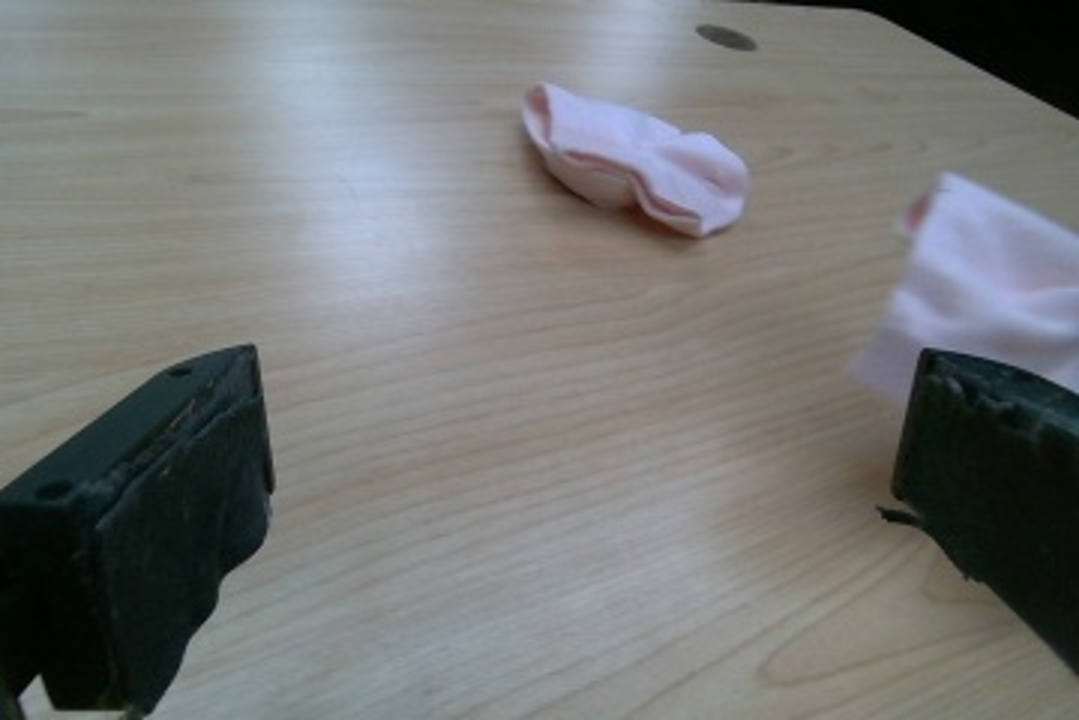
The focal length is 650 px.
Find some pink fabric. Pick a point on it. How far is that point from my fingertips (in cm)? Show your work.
Where the fingertips would meet: at (571, 403), depth: about 11.4 cm
Pink fabric: at (627, 160), depth: about 26.1 cm
Ahead = object depth - fingertip depth = 26.1 - 11.4 = 14.7 cm
Right of the fingertips: about 3.5 cm
Down from the fingertips: about -8.8 cm
Distance = sqrt(ahead^2 + right^2 + down^2) = sqrt(14.7^2 + 3.5^2 + (-8.8)^2) = 17.5 cm
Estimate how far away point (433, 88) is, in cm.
33.4
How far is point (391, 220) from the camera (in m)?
0.25
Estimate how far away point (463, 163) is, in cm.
28.6
